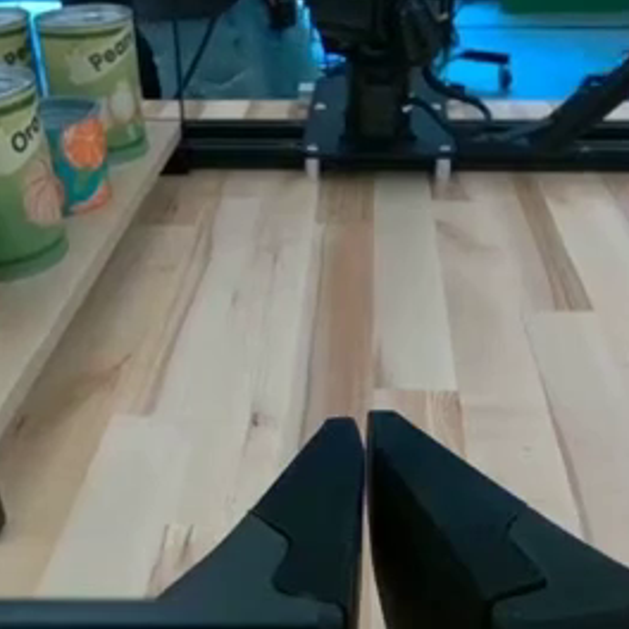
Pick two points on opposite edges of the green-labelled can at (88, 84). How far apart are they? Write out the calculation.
Actual size ≈ 6.2 cm
Edge pixels: (50, 88), (138, 79)
Apparent size = sqrt((138 - 50)^2 + (88 - 79)^2) = 88 px
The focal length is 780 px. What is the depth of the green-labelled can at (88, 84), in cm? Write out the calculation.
Distance = focal length * actual size / apparent size = 780 * 6.2 / 88 = 55.0 cm
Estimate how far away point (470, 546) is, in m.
0.067
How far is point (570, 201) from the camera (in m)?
0.596
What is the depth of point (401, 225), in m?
0.566
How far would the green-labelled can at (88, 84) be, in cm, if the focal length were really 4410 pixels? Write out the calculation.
Distance = focal length * actual size / apparent size = 4410 * 6.2 / 88 = 310.7 cm
